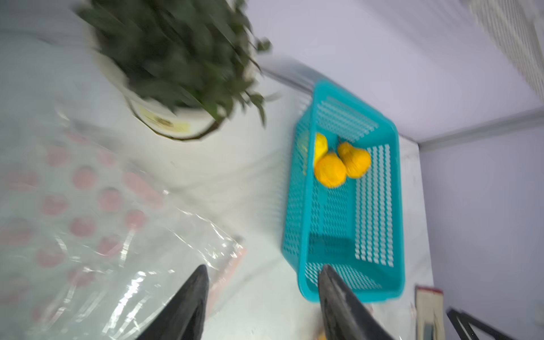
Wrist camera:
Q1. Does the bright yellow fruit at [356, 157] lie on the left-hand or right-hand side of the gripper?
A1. Right.

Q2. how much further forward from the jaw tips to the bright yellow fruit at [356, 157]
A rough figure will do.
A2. Around 34 cm.

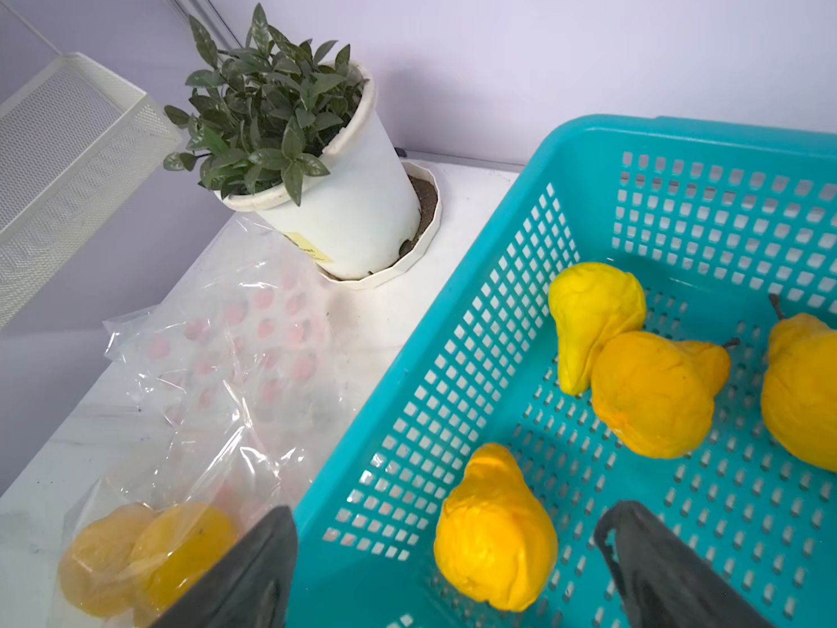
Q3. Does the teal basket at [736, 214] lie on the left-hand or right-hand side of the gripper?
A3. Right.

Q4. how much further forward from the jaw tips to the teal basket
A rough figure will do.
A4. Around 17 cm.

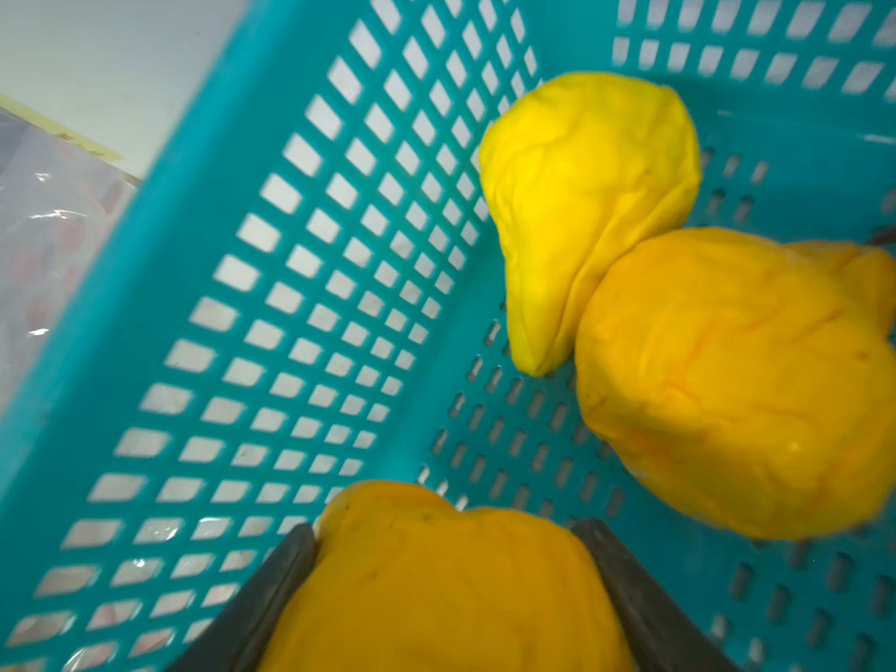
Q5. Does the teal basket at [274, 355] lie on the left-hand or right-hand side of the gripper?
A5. Left.

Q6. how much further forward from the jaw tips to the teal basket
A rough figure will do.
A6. Around 3 cm.

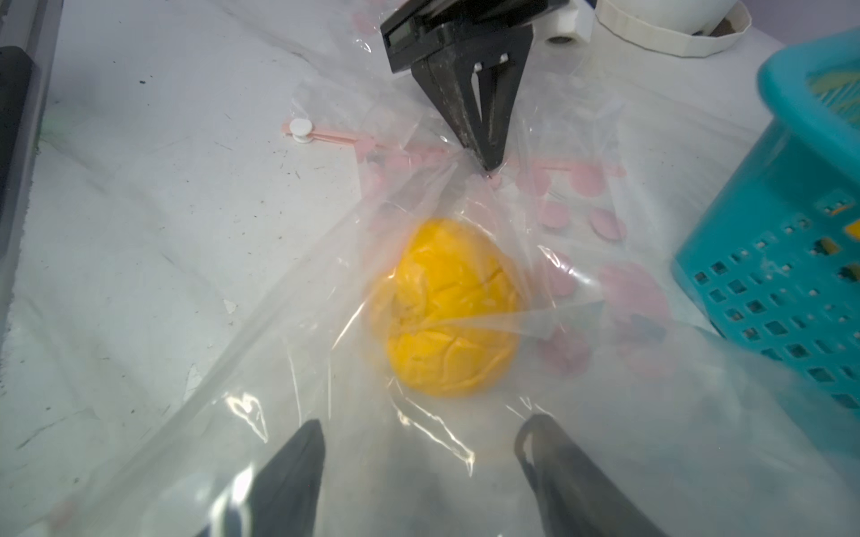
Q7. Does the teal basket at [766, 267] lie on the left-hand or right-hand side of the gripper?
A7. Right.

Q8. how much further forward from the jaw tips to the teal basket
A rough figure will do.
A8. Around 6 cm.

